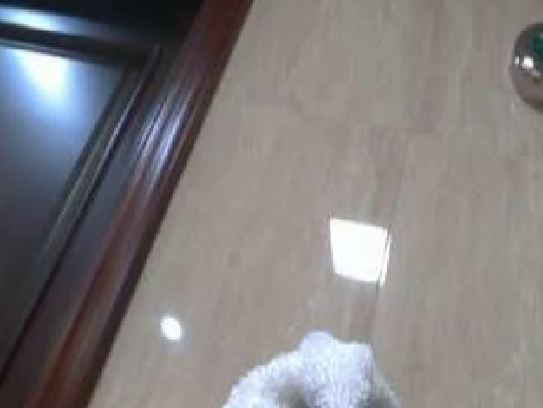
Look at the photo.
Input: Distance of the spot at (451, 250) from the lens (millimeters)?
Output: It's 560 mm away.
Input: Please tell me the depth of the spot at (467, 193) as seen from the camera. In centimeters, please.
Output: Maybe 59.5 cm.
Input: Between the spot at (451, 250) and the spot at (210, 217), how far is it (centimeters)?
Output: Just about 26.1 cm.
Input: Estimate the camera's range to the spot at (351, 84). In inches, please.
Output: That's 27.7 in.
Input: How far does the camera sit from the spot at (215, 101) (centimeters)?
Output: About 71.9 cm.
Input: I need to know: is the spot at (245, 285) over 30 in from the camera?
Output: no
